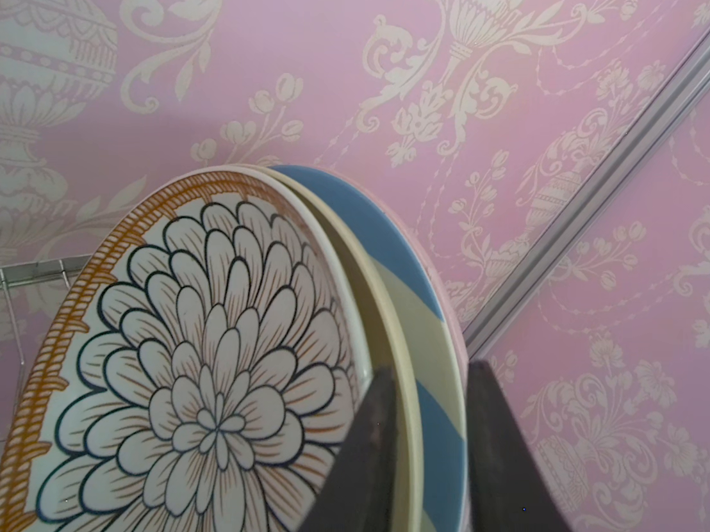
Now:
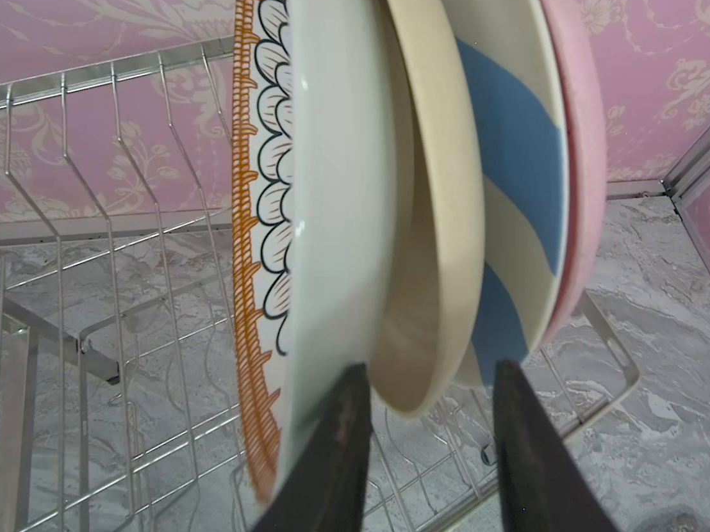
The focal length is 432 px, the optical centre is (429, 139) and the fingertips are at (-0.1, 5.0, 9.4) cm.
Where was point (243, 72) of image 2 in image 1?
[74, 313]
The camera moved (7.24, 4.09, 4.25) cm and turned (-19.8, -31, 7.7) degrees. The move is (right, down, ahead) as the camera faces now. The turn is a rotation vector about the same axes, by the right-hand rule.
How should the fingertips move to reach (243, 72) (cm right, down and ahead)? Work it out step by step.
In image 1: (74, 313)
Lens distortion: small
Corrected for the turn = (74, 313) rotated by (19.8, 31, -7.7) degrees = (387, 154)
Parallax in x = 387 - 243 = 144 px
Pixels from centre = 387 - 429 = -42 px
Depth = (focal length · move right - pixels from centre · move ahead) / parallax = (432 · 7.24 - (-42) · 4.25) / 144 = (3127.68 - (-178.5)) / 144 = 3306.18 / 144 = 23.0 cm
Right of the camera ≈ -10.0 cm
Down from the camera ≈ -3.4 cm
Offset = (right, down, depth) - fingertips = (-10.0, -3.4, 23.0) - (-0.1, 5.0, 9.4) = (-9.9, -8.4, 13.6) cm
Is that point where the fingertips would close? no
